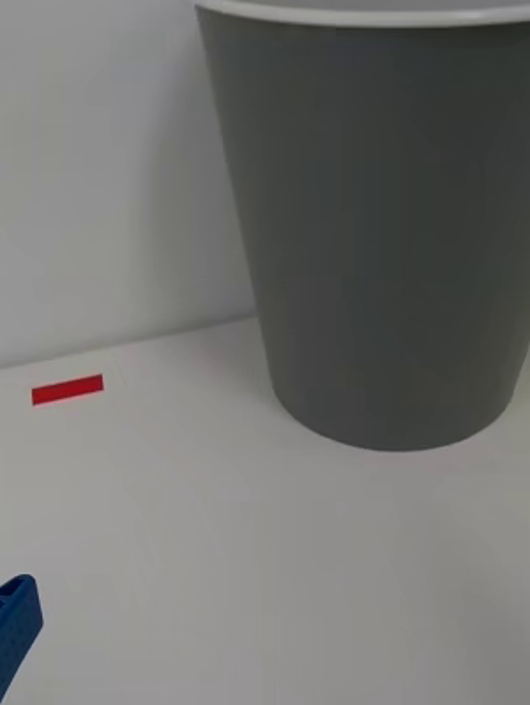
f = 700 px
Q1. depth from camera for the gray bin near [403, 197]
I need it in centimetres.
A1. 29.2 cm.

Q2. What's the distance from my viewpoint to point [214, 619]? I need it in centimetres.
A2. 31.5 cm.

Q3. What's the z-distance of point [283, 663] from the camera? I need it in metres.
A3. 0.293 m.

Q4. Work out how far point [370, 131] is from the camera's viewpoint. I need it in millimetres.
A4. 275 mm.

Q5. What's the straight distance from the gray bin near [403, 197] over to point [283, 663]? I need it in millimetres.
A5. 206 mm.

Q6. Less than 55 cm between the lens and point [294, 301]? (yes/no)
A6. Yes.

